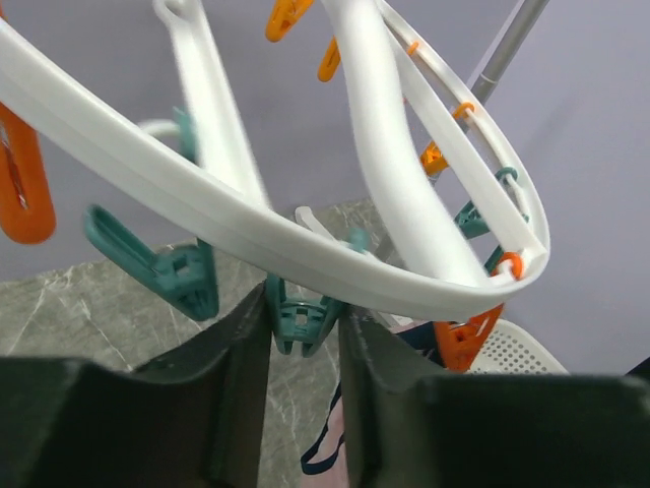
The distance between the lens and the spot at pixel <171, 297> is 4.7 in.
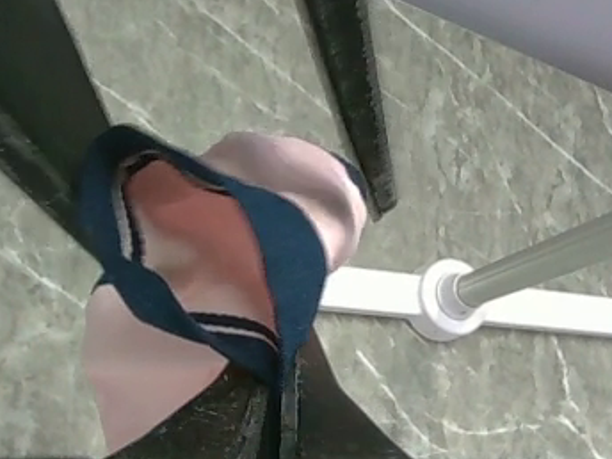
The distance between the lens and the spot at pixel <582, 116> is 25.6 in.
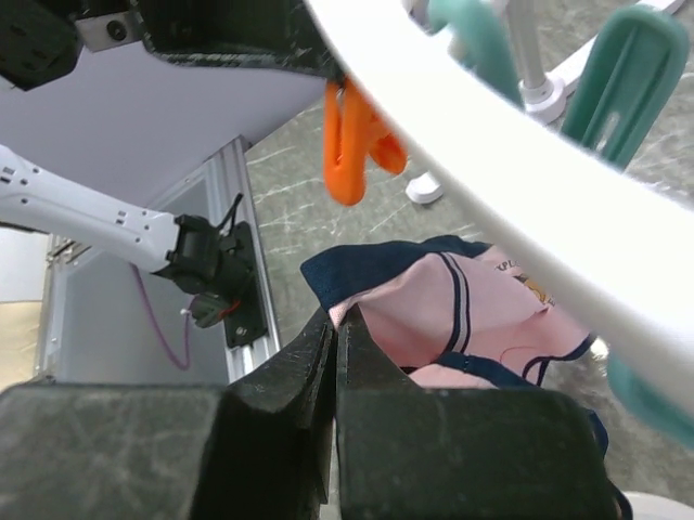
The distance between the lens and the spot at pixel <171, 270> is 20.3 in.
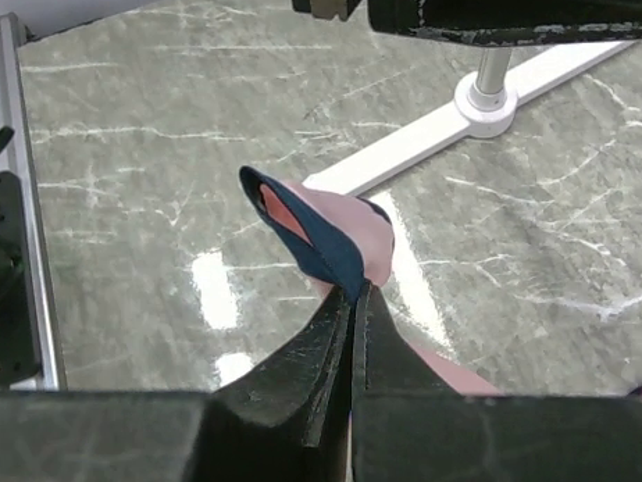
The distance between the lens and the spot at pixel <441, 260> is 18.2 in.
